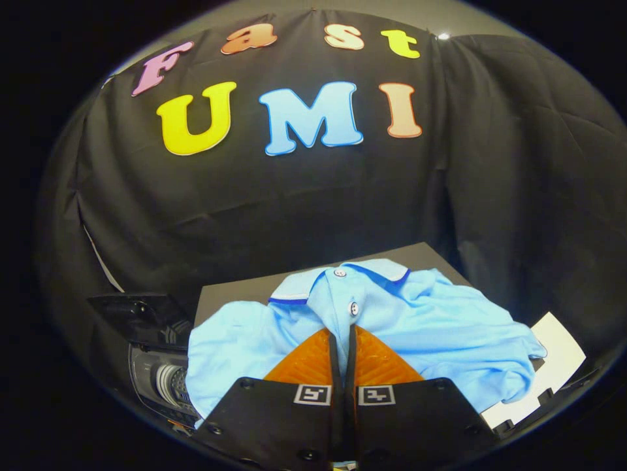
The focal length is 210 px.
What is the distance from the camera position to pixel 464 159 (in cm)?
66.4

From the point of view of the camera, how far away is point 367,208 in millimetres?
848

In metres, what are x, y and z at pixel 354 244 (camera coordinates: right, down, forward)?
(0.179, 0.047, 0.917)

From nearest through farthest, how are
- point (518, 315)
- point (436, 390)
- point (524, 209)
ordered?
point (436, 390), point (524, 209), point (518, 315)

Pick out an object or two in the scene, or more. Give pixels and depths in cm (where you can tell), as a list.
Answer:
- dark counter [409, 254]: 30.2 cm
- light blue polo shirt [448, 328]
- black cloth wall [290, 195]: 78.2 cm
- white sheet [556, 356]
- washing machine [155, 372]

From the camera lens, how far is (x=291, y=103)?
0.624 m

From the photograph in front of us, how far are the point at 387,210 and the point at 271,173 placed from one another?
506 mm

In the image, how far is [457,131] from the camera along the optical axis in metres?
0.644

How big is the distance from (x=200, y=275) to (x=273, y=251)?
0.358 metres

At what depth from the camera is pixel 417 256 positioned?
29.5 centimetres

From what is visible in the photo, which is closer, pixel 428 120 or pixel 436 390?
pixel 436 390

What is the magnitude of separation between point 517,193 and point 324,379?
2.914 ft

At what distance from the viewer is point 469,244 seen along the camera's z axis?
749mm

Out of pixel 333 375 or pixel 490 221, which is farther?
pixel 490 221

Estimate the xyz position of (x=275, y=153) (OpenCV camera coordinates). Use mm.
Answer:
(-146, -335, 709)

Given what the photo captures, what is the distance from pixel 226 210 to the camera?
2.505 ft

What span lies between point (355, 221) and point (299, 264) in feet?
1.042

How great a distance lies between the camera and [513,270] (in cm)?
57.6
